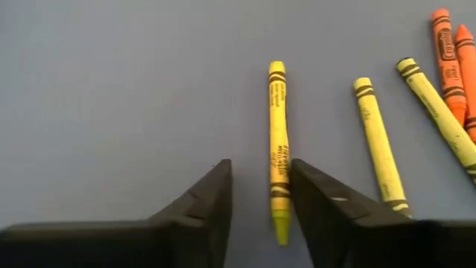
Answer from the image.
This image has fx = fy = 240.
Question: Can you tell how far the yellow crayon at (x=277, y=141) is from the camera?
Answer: 113 mm

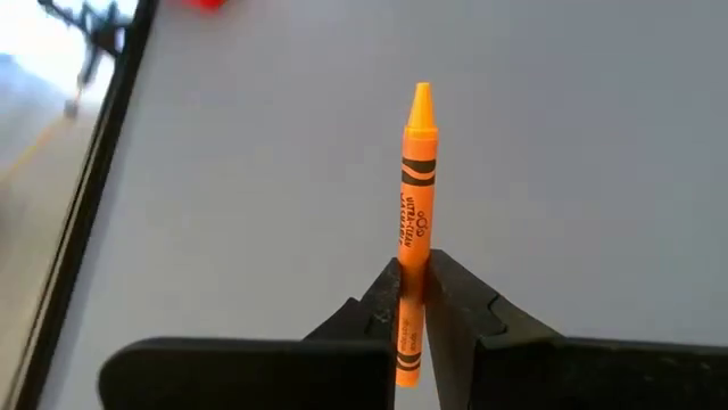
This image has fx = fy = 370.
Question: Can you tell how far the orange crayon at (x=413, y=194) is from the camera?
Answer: 93 mm

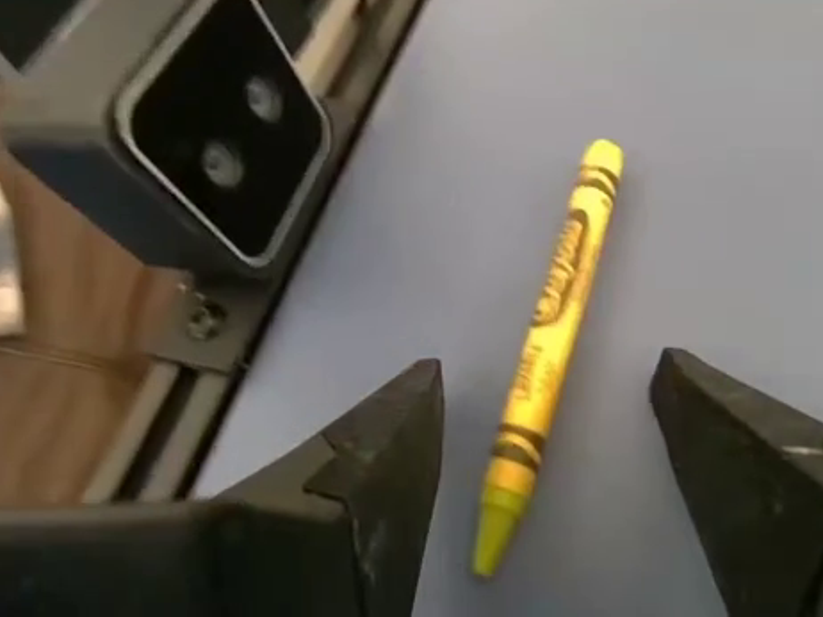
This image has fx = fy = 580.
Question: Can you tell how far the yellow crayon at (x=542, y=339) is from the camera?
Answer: 104 mm

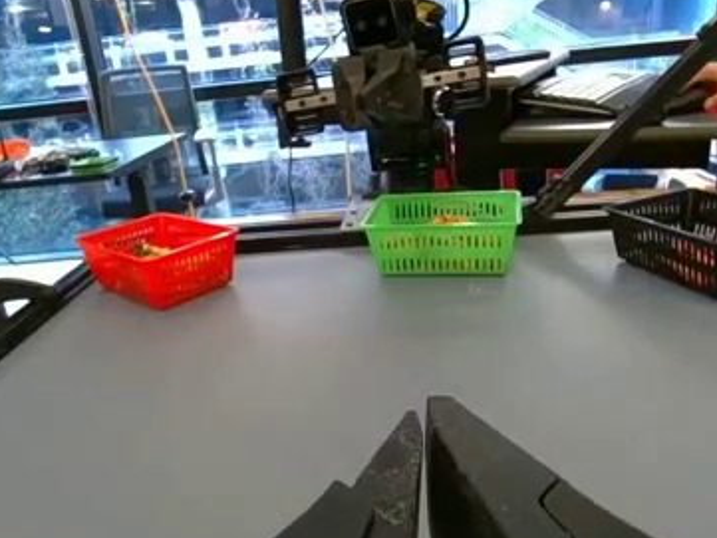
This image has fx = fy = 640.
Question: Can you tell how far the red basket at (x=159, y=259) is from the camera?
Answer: 610 mm

